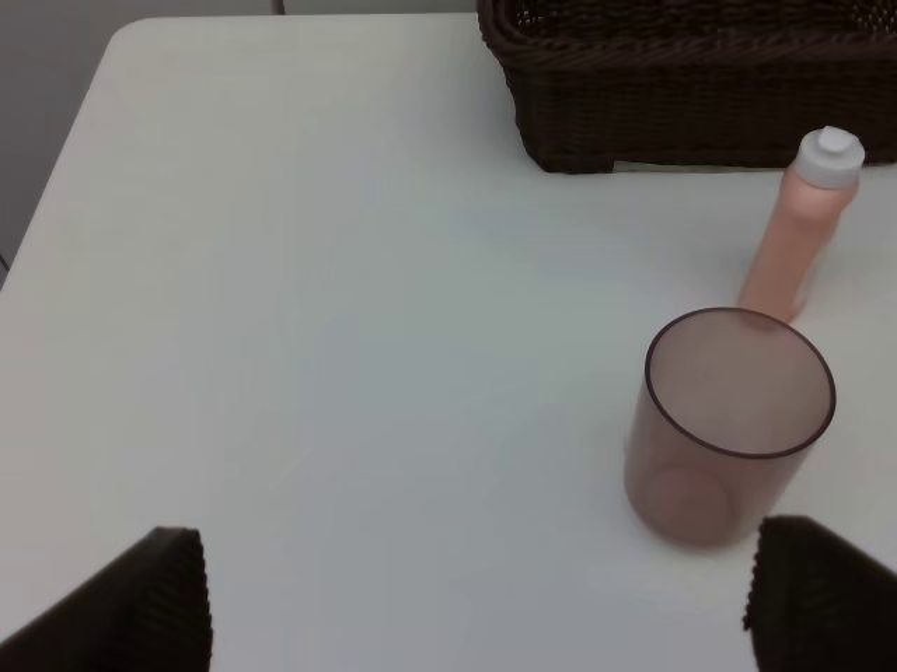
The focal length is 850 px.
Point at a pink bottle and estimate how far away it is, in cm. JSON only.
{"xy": [802, 231], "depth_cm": 40.9}
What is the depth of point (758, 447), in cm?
37.7
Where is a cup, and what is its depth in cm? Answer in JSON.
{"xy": [730, 420], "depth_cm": 38.7}
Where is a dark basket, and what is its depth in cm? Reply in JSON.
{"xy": [702, 83], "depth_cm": 48.1}
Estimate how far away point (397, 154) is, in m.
0.569
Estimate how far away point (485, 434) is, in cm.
42.4
